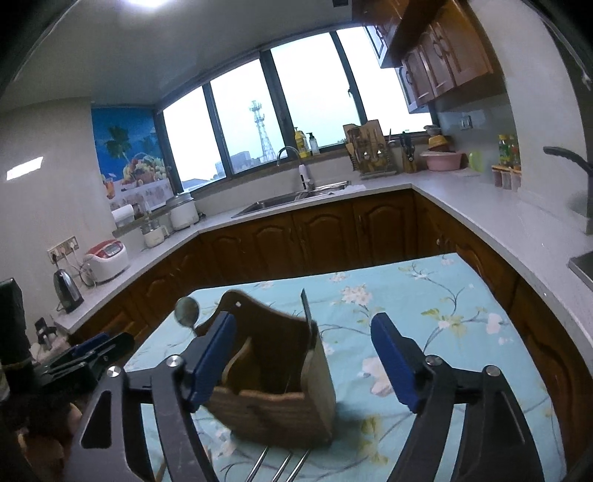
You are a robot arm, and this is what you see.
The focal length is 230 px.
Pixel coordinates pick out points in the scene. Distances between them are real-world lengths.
From the spot at pixel 272,158 to the spot at pixel 241,447 it is 2.0 m.
From the spot at pixel 135,129 to the spot at pixel 396,136 it is 2.4 m.
From the spot at pixel 345,418 to the spot at pixel 334,92 it is 2.1 m.
